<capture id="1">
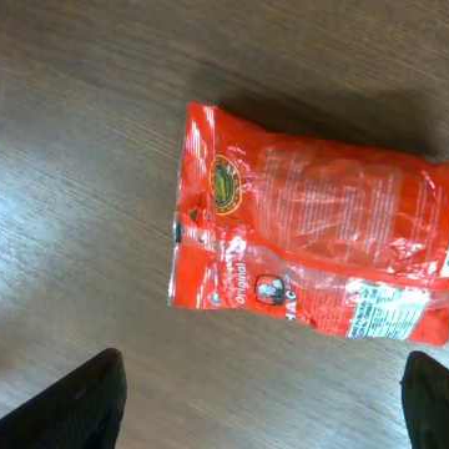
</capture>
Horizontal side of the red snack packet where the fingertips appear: left
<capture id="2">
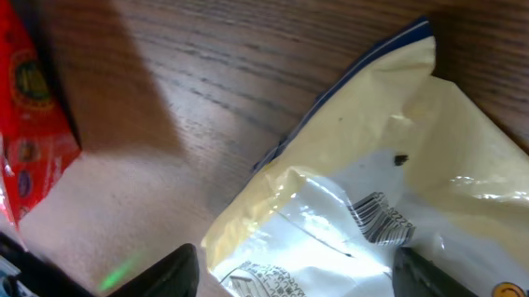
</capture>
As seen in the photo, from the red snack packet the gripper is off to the right.
